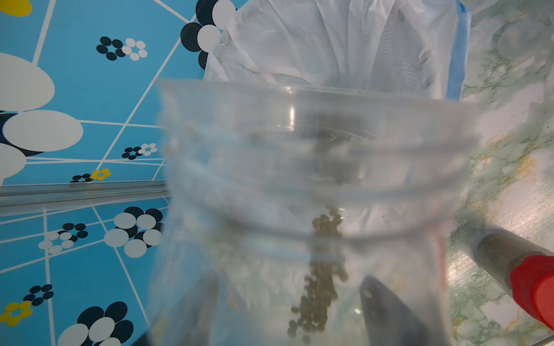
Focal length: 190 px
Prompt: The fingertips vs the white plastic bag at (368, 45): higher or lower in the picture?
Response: lower

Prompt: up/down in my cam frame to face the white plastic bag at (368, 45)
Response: up

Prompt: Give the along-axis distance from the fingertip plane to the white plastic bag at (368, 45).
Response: around 12.2cm

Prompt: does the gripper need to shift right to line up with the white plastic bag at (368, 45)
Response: yep

